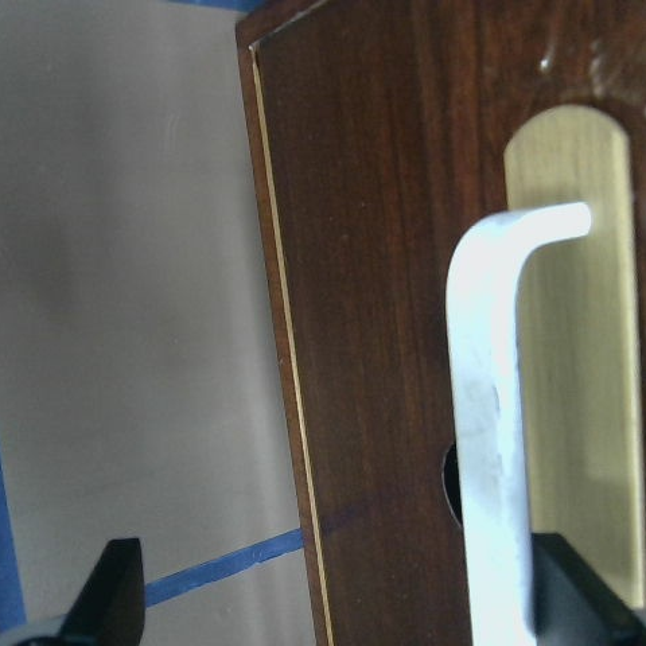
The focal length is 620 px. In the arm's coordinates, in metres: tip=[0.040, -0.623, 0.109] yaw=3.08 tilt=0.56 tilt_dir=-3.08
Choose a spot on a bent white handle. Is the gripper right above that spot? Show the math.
Bent white handle: at (489, 404)
Where the gripper would land: (163, 455)
Offset right in the image ≈ 0.012 m
Offset up in the image ≈ 0.042 m
Image right, in the arm's axes = (cos(yaw), sin(yaw)) = (cos(3.08), sin(3.08)) = (-0.998, 0.062)
Image up, in the arm's axes = (-sin(yaw), cos(yaw)) = (-0.062, -0.998)
Move = offset right · image right + offset up · image up = 0.012 · (-0.998, 0.062) + 0.042 · (-0.062, -0.998) = (-0.015, -0.041) m
New position = tip + move = (0.040, -0.623) + (-0.015, -0.041) = (0.025, -0.664) m
Distance to move = √((-0.015)² + (-0.041)²) = 0.044 m
Lined up (within 0.02 m)? 0.044 ≥ 0.02, so no
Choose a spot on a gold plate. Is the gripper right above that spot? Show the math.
Gold plate: at (578, 335)
Where the gripper would land: (163, 455)
Offset right in the image ≈ 0.040 m
Offset up in the image ≈ 0.055 m
Image right, in the arm's axes = (cos(yaw), sin(yaw)) = (cos(3.08), sin(3.08)) = (-0.998, 0.062)
Image up, in the arm's axes = (-sin(yaw), cos(yaw)) = (-0.062, -0.998)
Move = offset right · image right + offset up · image up = 0.040 · (-0.998, 0.062) + 0.055 · (-0.062, -0.998) = (-0.043, -0.052) m
New position = tip + move = (0.040, -0.623) + (-0.043, -0.052) = (-0.003, -0.675) m
Distance to move = √((-0.043)² + (-0.052)²) = 0.067 m
Lined up (within 0.02 m)? 0.067 ≥ 0.02, so no
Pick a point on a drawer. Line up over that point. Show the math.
Drawer: at (382, 269)
Where the gripper would land: (163, 455)
Offset right in the image ≈ 0.047 m
Offset up in the image ≈ 0.073 m
Image right, in the arm's axes = (cos(yaw), sin(yaw)) = (cos(3.08), sin(3.08)) = (-0.998, 0.062)
Image up, in the arm's axes = (-sin(yaw), cos(yaw)) = (-0.062, -0.998)
Move = offset right · image right + offset up · image up = 0.047 · (-0.998, 0.062) + 0.073 · (-0.062, -0.998) = (-0.051, -0.070) m
New position = tip + move = (0.040, -0.623) + (-0.051, -0.070) = (-0.011, -0.693) m
Distance to move = √((-0.051)² + (-0.070)²) = 0.087 m
Already lined up (within 0.02 m)? 0.087 ≥ 0.02, so no
